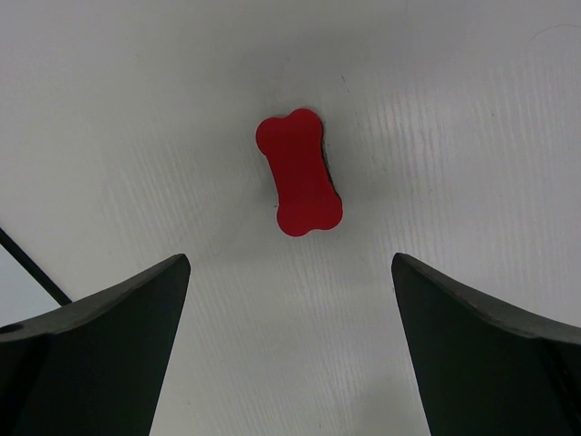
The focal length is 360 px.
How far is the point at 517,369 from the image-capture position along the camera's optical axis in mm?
68

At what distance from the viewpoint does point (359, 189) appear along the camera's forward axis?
0.727 feet

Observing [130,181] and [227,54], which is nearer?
[227,54]

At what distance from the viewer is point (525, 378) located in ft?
0.215

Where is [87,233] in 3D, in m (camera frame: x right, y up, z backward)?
(-0.145, -0.011, -0.252)

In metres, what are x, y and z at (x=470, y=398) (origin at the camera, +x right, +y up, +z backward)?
(0.044, -0.044, -0.086)

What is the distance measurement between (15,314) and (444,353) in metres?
0.319

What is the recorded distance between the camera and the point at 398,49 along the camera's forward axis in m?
0.199

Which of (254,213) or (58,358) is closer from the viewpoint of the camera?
(58,358)

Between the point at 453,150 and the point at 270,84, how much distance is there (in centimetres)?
11.5

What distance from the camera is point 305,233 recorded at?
217mm

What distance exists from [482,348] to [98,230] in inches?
9.77

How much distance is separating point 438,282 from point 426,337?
1.9 cm

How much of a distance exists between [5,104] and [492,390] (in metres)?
0.302

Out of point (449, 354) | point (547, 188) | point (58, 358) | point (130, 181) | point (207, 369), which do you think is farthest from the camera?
point (207, 369)

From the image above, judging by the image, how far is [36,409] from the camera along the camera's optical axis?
0.066 metres

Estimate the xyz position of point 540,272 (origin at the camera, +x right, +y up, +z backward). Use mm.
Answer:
(158, -34, -222)

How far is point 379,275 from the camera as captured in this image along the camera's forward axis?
0.234 meters

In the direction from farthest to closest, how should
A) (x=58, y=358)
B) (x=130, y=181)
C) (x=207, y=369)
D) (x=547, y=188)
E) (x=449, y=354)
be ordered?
(x=207, y=369)
(x=130, y=181)
(x=547, y=188)
(x=449, y=354)
(x=58, y=358)

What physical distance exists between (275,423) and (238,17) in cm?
28.7

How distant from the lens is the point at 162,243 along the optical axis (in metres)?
0.247

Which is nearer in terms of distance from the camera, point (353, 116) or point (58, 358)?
point (58, 358)

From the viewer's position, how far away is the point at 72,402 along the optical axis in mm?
74
